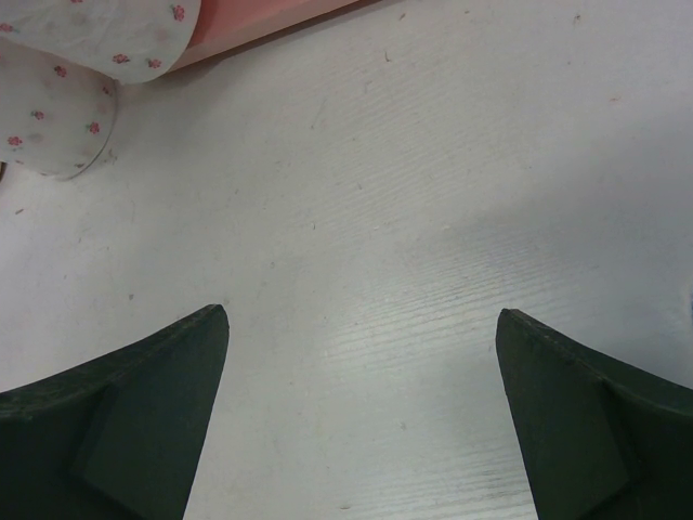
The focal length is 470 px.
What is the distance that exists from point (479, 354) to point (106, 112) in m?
0.36

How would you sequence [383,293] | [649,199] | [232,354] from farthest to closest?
[232,354] > [383,293] > [649,199]

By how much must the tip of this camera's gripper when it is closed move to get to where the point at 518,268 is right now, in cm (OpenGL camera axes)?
(8.4, 1.4, -9.0)

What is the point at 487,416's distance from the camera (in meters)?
0.23

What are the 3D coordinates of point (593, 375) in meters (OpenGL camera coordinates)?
(0.048, -0.022, -0.088)

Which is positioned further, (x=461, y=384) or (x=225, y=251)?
(x=225, y=251)

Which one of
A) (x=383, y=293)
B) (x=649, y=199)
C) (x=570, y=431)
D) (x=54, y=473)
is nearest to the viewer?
(x=54, y=473)

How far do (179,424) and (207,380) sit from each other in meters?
0.02

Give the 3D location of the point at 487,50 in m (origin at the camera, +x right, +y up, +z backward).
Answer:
(0.082, 0.121, -0.267)

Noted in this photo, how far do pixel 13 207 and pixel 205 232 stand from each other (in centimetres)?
25.0

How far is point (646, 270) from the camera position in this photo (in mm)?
211

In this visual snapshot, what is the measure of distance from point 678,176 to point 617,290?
0.200ft

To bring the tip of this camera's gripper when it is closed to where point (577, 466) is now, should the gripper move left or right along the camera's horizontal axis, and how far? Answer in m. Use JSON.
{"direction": "right", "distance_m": 0.041}

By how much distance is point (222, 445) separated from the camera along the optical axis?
0.30 meters

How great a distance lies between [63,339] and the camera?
39.5 cm

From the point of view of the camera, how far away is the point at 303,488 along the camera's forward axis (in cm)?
27.3

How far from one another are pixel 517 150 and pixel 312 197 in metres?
0.13

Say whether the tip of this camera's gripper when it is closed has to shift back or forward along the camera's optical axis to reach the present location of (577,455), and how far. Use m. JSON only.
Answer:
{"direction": "back", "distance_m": 0.059}

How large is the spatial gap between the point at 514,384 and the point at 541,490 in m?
0.03

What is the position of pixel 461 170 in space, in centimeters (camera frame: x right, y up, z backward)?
(6.5, 5.0, -26.2)

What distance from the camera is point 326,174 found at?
0.30 meters

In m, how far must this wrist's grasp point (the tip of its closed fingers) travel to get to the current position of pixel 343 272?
0.14

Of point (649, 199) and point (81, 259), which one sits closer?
point (649, 199)

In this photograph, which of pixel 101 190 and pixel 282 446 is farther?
pixel 101 190

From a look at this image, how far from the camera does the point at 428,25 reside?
287 millimetres

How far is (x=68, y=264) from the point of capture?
40.8 centimetres

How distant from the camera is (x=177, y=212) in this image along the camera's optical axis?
359 mm
